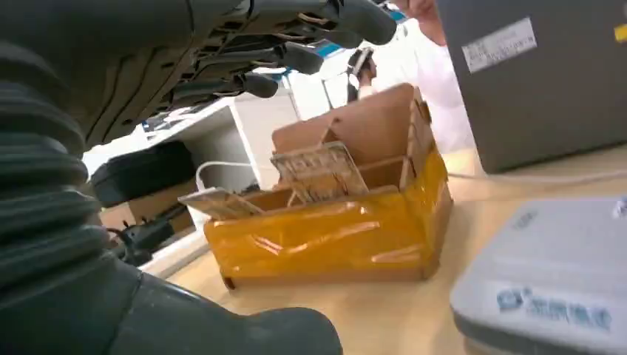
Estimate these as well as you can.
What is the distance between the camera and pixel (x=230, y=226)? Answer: 28.1 centimeters.
